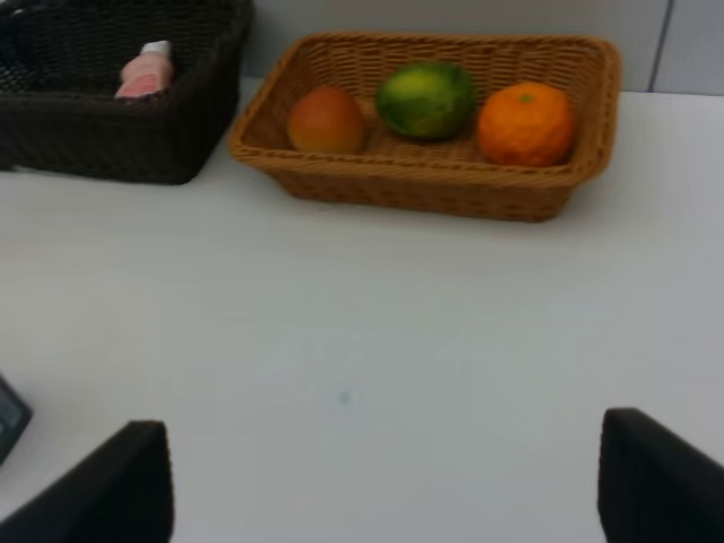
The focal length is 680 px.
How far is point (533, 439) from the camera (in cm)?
41.2
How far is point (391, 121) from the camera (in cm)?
59.3
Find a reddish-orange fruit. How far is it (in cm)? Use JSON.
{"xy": [325, 119], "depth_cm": 56.6}
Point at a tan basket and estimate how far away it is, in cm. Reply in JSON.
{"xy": [444, 178], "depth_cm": 49.1}
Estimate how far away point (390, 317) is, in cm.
49.3
